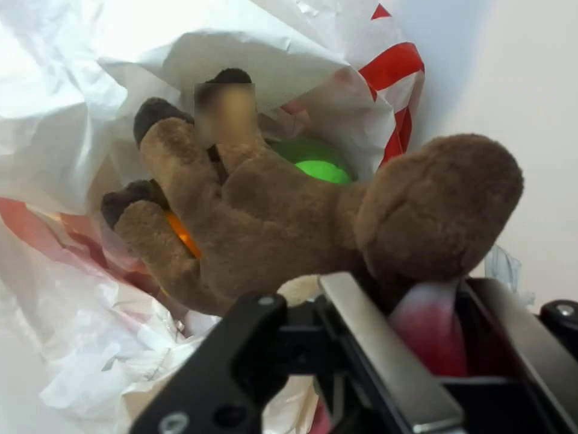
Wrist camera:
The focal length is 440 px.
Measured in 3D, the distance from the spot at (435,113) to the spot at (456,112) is 1.9 cm.
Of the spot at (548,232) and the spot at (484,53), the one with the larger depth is the spot at (548,232).
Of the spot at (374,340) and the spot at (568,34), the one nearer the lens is the spot at (374,340).
